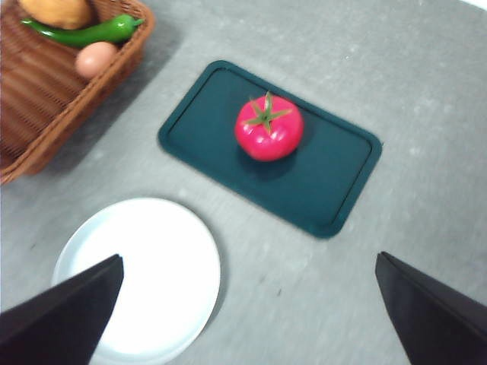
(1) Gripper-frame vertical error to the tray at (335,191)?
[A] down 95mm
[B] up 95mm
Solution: A
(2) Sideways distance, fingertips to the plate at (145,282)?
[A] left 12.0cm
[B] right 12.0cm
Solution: A
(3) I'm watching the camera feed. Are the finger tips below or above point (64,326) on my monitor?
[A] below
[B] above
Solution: B
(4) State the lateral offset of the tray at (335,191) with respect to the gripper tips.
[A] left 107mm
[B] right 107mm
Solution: B
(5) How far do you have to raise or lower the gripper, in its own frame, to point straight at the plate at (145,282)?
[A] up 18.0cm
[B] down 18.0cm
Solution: B
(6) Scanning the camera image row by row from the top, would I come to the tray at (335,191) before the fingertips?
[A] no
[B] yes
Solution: B
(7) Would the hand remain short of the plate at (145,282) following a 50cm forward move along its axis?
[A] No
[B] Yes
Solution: A
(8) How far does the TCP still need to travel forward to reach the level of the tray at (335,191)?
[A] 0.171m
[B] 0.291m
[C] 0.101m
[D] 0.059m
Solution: B
